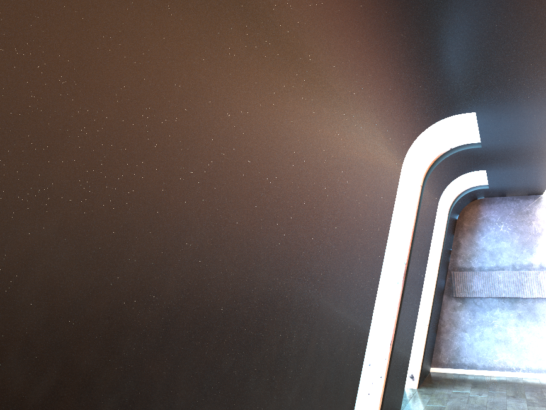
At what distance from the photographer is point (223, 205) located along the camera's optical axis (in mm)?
2002

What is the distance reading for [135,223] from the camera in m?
1.55

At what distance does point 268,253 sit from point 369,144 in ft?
4.99

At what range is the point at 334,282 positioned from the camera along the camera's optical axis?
11.7 feet

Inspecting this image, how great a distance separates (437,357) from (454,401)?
2425 millimetres

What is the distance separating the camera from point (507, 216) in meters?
10.4

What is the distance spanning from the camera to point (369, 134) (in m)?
3.67

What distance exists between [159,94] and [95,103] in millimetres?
252

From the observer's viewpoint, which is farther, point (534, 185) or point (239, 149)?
point (534, 185)

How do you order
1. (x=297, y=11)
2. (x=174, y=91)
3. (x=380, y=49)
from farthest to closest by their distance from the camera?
(x=380, y=49) > (x=297, y=11) > (x=174, y=91)

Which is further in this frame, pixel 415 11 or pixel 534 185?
pixel 534 185

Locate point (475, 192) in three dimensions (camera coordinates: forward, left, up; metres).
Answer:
(9.52, -3.42, 0.22)

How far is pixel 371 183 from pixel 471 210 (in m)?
7.33

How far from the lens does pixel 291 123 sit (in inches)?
95.3

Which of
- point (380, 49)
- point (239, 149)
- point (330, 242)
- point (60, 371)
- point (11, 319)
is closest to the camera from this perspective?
point (11, 319)

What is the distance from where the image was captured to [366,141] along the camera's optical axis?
3.64 meters

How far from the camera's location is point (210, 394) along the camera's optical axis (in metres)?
2.24

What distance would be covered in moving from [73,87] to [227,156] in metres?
0.79

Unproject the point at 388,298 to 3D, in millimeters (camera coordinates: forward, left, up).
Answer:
(6170, -1235, -972)

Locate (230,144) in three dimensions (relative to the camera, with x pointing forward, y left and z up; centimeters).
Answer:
(195, 15, 21)

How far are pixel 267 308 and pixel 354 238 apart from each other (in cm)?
135

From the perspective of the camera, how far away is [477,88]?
13.3ft

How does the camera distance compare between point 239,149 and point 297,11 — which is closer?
point 239,149
